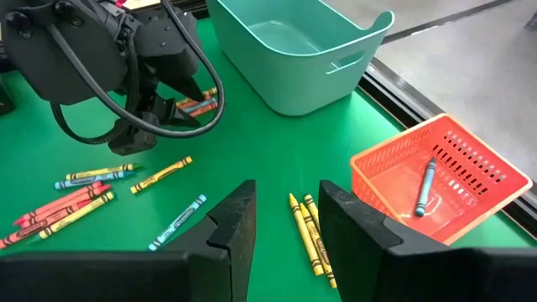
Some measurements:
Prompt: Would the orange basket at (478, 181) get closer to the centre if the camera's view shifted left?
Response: no

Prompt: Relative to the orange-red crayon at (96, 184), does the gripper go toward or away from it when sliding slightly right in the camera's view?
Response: away from

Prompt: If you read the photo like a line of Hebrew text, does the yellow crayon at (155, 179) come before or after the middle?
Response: after

